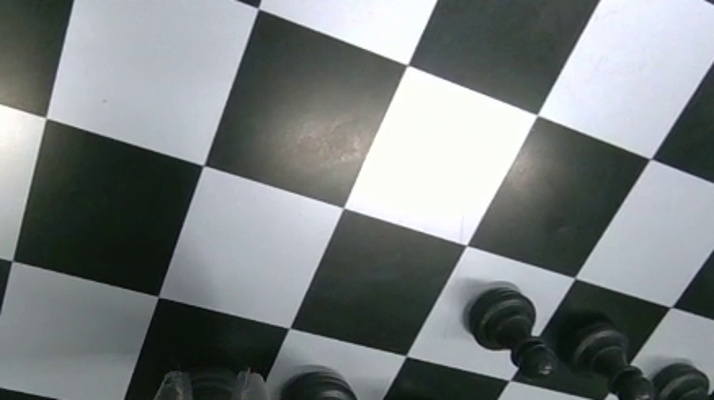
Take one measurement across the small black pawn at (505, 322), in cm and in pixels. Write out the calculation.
Physical span ≈ 2.3 cm
Opposite edges: (479, 296), (551, 369)
Span in pixels = √((551 − 479)² + (369 − 296)²) = 103 px
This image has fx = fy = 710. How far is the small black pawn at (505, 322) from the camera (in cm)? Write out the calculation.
Distance from the camera = focal length × physical span ÷ span in pixels = 710 × 2.3 ÷ 103 = 15.9 cm
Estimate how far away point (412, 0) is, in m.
0.132
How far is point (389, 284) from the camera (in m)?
0.163
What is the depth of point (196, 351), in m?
0.164
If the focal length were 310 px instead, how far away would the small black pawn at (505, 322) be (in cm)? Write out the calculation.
Distance from the camera = focal length × physical span ÷ span in pixels = 310 × 2.3 ÷ 103 = 6.9 cm
